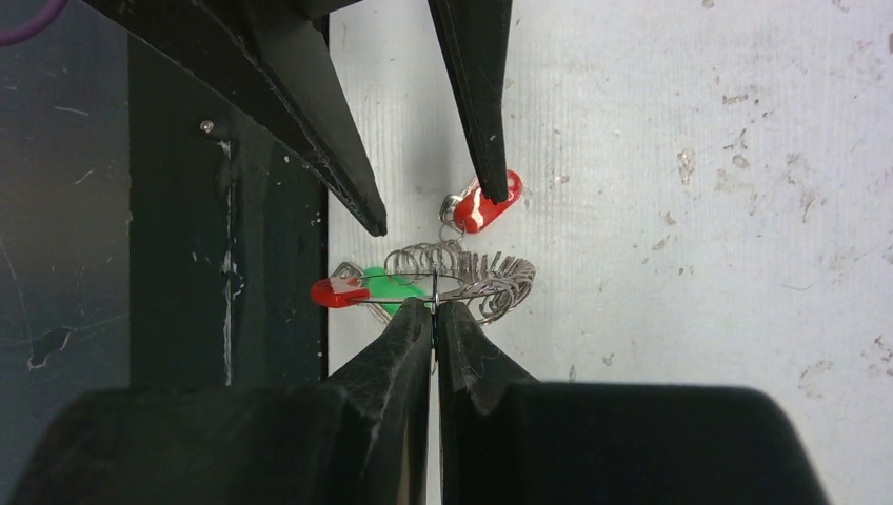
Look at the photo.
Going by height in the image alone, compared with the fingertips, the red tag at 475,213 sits higher.
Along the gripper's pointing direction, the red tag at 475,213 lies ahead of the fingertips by 11.7 centimetres.
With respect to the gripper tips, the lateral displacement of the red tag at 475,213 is 2.3 centimetres right.
